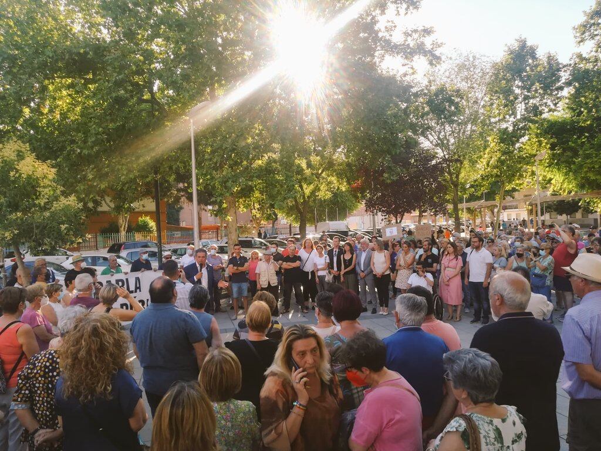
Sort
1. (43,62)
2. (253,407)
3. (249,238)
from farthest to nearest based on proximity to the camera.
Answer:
(249,238) → (43,62) → (253,407)

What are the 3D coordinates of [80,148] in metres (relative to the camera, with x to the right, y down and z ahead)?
(-8.06, -2.81, 15.70)

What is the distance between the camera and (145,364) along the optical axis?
3932 millimetres

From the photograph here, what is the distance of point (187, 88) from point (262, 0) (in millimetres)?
4312

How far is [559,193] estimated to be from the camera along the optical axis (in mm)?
36000

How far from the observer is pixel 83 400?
2590mm

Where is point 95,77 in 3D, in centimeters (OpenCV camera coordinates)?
(-793, -573, 1655)

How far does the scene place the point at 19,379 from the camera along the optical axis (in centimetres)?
308

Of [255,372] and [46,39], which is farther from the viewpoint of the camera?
[46,39]

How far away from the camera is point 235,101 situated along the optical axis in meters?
16.9

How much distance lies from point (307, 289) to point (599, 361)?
9.81 meters

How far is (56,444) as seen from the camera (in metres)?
3.03

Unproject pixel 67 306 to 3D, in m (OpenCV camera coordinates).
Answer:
(-3.25, 1.13, 5.97)

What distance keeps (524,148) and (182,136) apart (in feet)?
81.0

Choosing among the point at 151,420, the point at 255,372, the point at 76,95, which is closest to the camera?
the point at 255,372

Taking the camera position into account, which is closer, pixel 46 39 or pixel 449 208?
pixel 46 39

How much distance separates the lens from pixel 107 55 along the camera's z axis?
1545cm

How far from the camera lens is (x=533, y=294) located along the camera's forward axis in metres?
5.02

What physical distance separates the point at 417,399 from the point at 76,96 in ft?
63.6

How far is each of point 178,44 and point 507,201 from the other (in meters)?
36.7

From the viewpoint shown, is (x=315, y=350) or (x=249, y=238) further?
(x=249, y=238)

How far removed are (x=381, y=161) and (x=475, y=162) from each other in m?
16.9

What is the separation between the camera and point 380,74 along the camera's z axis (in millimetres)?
16922
